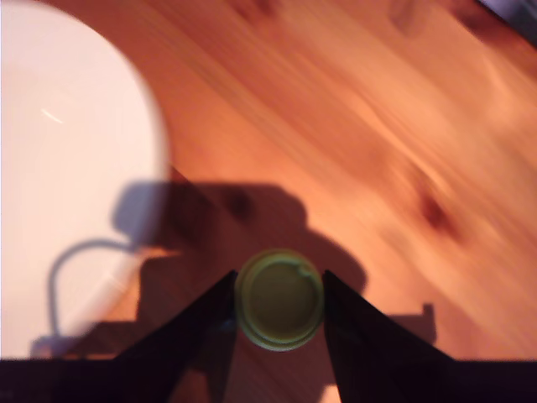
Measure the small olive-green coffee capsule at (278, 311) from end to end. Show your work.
Physical size ≈ 3.0 cm
Opposite edges: (278, 249), (278, 351)
Size in pixels = 351 - 249 = 102 px
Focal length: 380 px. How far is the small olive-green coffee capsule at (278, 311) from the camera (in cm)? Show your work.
Distance from the camera = focal length × physical size / size in pixels = 380 × 3.0 / 102 = 11.2 cm
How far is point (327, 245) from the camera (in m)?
0.203
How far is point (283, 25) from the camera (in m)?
0.234
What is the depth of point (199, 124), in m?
0.215
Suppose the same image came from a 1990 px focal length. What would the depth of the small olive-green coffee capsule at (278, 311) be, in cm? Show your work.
Distance from the camera = focal length × physical size / size in pixels = 1990 × 3.0 / 102 = 58.5 cm
